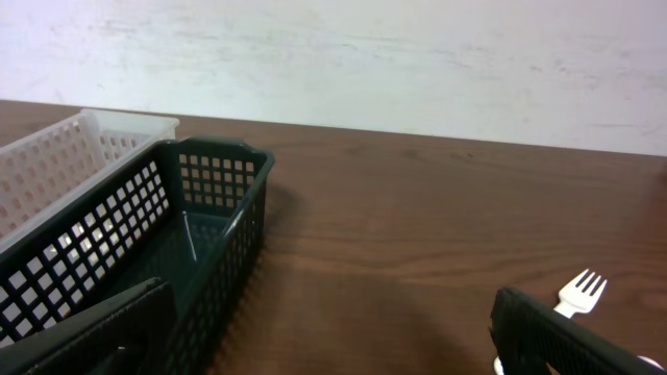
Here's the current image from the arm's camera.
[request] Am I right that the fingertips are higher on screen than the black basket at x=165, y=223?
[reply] No.
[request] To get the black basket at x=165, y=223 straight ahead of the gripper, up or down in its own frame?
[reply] Go down.
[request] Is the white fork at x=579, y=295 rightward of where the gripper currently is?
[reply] yes
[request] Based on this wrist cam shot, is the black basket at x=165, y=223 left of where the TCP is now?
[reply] yes
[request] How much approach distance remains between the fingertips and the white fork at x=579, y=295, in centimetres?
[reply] Close to 17.0 centimetres.
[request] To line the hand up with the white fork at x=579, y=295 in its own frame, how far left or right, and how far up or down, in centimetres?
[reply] You'd move 23.0 centimetres to the right and 15.0 centimetres down.
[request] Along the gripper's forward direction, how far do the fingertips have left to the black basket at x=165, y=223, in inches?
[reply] Approximately 9.4 inches.
